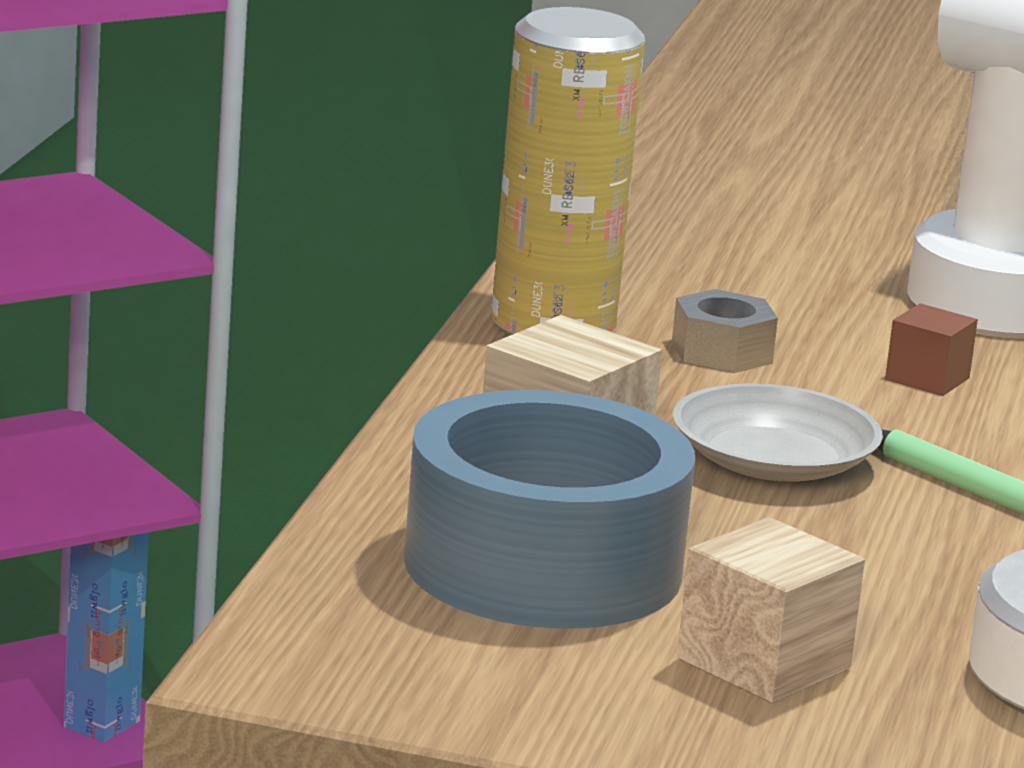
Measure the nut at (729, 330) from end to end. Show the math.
True size ≈ 4.3 cm
Edges: (673, 324), (775, 336)
Size in the image = √((775 - 673)² + (336 - 324)²) = 103 px
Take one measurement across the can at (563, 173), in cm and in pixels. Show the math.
True size ≈ 5.3 cm
Edges: (503, 168), (630, 179)
Size in the image = √((630 - 503)² + (179 - 168)²) = 127 px
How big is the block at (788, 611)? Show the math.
True size ≈ 6.0 cm
Edges: (683, 598), (856, 621)
Size in the image = √((856 - 683)² + (621 - 598)²) = 175 px
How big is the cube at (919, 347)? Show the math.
True size ≈ 3.6 cm
Edges: (889, 343), (972, 355)
Size in the image = √((972 - 889)² + (355 - 343)²) = 84 px
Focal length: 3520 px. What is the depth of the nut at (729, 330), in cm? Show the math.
Distance from the camera = focal length · true size / size in the image = 3520 · 4.3 / 103 = 147.0 cm
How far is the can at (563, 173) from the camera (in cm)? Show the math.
Distance from the camera = focal length · true size / size in the image = 3520 · 5.3 / 127 = 146.9 cm
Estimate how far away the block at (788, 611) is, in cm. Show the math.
Distance from the camera = focal length · true size / size in the image = 3520 · 6.0 / 175 = 120.7 cm
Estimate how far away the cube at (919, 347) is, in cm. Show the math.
Distance from the camera = focal length · true size / size in the image = 3520 · 3.6 / 84 = 150.9 cm
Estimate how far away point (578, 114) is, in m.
1.42
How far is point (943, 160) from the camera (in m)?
1.74
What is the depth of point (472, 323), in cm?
148.2
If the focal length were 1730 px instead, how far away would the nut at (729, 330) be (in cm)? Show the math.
Distance from the camera = focal length · true size / size in the image = 1730 · 4.3 / 103 = 72.2 cm
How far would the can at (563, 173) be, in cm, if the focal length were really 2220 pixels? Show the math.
Distance from the camera = focal length · true size / size in the image = 2220 · 5.3 / 127 = 92.6 cm
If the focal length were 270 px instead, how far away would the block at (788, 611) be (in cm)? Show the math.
Distance from the camera = focal length · true size / size in the image = 270 · 6.0 / 175 = 9.3 cm
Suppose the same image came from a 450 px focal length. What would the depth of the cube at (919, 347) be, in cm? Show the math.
Distance from the camera = focal length · true size / size in the image = 450 · 3.6 / 84 = 19.3 cm
